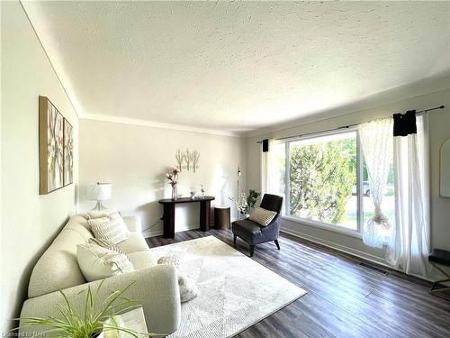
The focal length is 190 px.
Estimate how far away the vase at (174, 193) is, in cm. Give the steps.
Edges: (174, 183), (174, 201)
Physical size ~ 37.2 cm
Apparent size = 201 - 183 = 18 px
Depth = focal length * physical size / apparent size = 190 * 37.2 / 18 = 392.7 cm
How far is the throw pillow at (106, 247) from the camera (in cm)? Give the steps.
Edges: (88, 240), (126, 254)
Physical size ~ 41.6 cm
Apparent size = sqrt((126 - 88)**2 + (254 - 240)**2) = 40 px
Depth = focal length * physical size / apparent size = 190 * 41.6 / 40 = 197.6 cm
